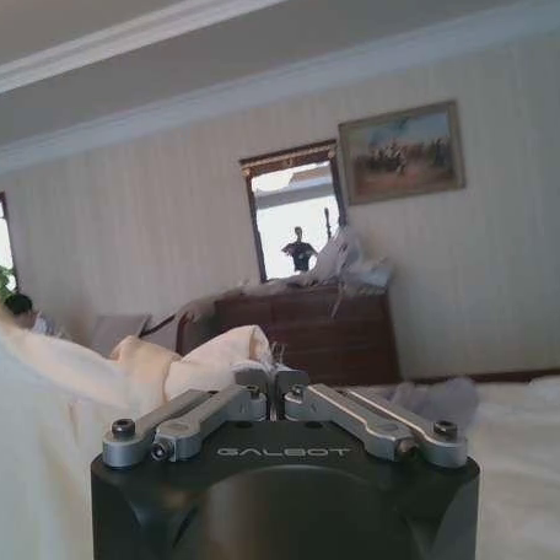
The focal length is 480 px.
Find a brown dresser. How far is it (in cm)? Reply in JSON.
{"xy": [311, 332], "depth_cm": 319.3}
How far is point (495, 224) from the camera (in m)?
3.25
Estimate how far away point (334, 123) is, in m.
3.53
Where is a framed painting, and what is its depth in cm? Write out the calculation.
Pixel: (399, 154)
Endpoints: (341, 162), (460, 143)
Size in the image = √((460 - 341)² + (162 - 143)²) = 121 px
Real size ≈ 81.0 cm
Depth = focal length × real size / size in the image = 480 × 81.0 / 121 = 321.3 cm
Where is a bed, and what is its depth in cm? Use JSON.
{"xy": [556, 463], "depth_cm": 98.2}
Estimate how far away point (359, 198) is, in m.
3.51
